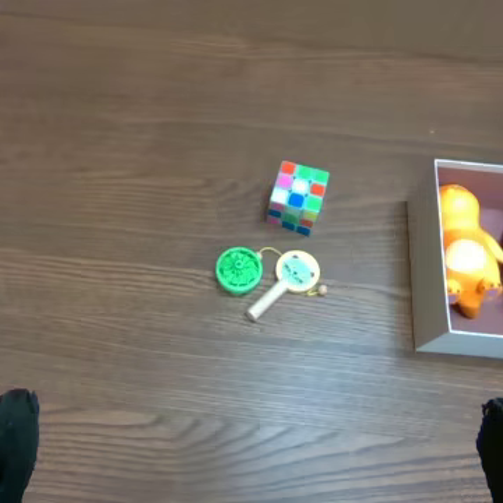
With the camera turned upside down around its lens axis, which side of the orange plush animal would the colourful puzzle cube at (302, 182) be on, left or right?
right

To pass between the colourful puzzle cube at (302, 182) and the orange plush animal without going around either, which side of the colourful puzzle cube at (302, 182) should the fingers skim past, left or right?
right

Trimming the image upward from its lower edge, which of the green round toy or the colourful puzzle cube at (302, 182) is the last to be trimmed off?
the colourful puzzle cube

